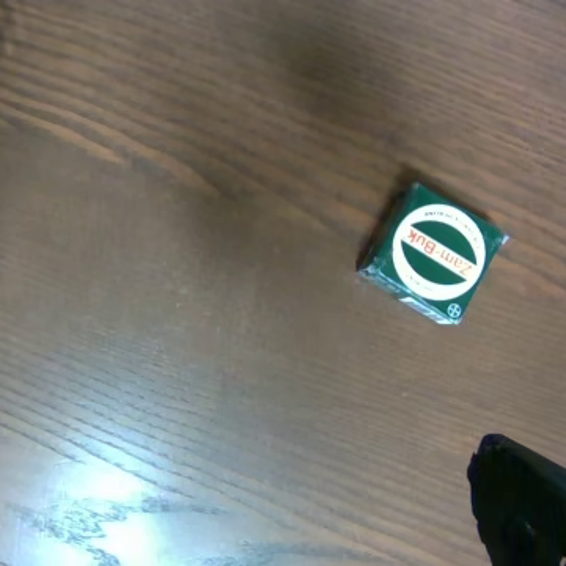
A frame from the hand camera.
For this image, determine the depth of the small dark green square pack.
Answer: 29.8 cm
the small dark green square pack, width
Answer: 6.4 cm
